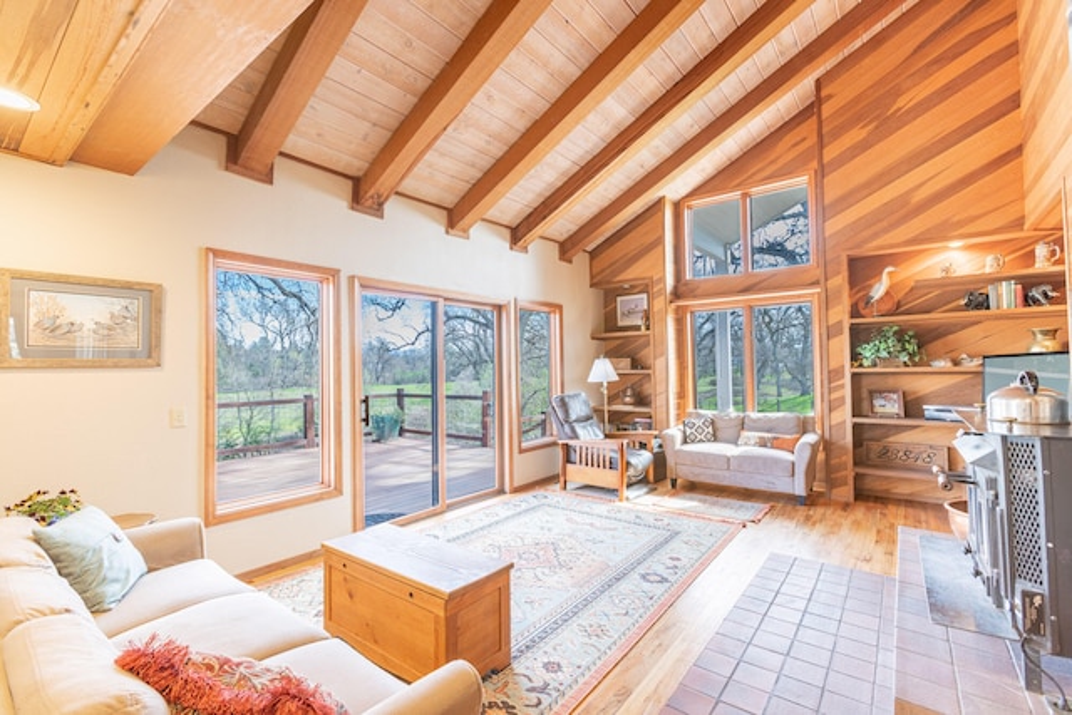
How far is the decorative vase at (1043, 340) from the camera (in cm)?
397.7
